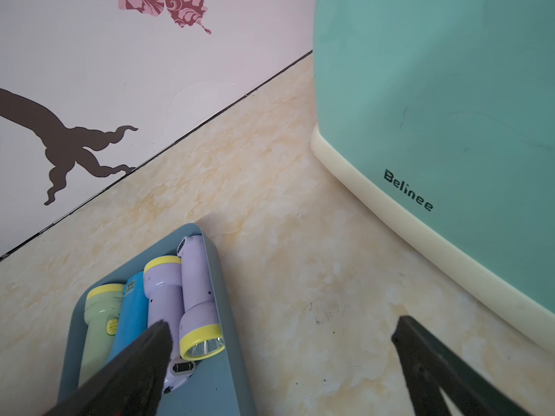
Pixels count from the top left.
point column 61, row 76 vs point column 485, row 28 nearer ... Point column 485, row 28
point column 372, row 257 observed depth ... 23.4 centimeters
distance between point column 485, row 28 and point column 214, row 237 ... 30.9 centimeters
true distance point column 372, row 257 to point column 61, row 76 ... 55.1 centimeters
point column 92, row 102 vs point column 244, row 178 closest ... Point column 244, row 178
